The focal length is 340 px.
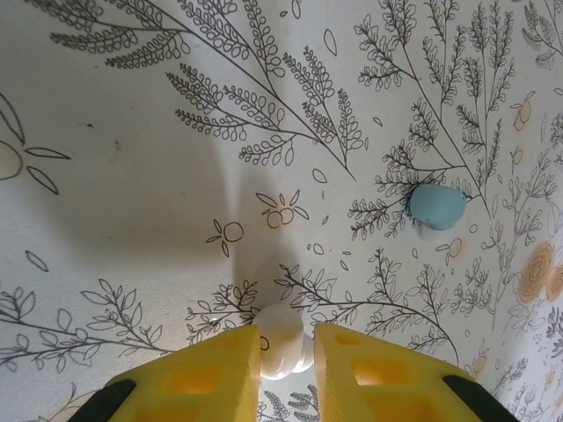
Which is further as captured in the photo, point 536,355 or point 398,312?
point 536,355

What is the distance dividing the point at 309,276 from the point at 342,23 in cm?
7.5

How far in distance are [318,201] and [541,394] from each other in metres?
0.300

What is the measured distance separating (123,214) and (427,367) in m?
0.071

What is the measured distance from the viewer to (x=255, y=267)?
0.099 metres

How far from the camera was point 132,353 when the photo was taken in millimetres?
86

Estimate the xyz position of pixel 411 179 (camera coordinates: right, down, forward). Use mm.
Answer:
(46, -11, 125)

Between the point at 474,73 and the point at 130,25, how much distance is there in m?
0.120

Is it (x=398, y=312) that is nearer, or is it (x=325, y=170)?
(x=325, y=170)

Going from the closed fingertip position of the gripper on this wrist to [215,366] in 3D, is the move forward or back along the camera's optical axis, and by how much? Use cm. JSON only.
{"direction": "back", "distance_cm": 2.3}

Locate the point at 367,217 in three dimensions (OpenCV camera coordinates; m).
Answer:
(0.029, 0.002, 0.118)

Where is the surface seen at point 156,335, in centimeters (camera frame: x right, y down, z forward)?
(-3.3, 3.2, 8.8)

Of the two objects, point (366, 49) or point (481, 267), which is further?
point (481, 267)

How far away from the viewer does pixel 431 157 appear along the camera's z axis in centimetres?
12.8

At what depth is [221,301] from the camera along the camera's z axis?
96 mm

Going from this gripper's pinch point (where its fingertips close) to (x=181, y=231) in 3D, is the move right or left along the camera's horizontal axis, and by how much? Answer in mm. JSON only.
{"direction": "left", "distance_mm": 27}

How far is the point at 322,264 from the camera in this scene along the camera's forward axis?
0.113m

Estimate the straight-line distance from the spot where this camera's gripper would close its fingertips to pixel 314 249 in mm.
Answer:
29

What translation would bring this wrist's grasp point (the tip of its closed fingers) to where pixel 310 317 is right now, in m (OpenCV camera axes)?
(0.008, 0.001, 0.023)

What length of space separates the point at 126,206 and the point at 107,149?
1.3 cm

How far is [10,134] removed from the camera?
63 millimetres

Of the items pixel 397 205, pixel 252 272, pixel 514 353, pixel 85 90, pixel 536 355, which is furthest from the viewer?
pixel 536 355

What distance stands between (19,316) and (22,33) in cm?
5.6

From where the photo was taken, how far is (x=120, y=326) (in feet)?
0.272

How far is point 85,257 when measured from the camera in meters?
0.075

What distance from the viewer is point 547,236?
0.202 m

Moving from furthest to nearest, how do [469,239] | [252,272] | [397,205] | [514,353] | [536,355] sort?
1. [536,355]
2. [514,353]
3. [469,239]
4. [397,205]
5. [252,272]
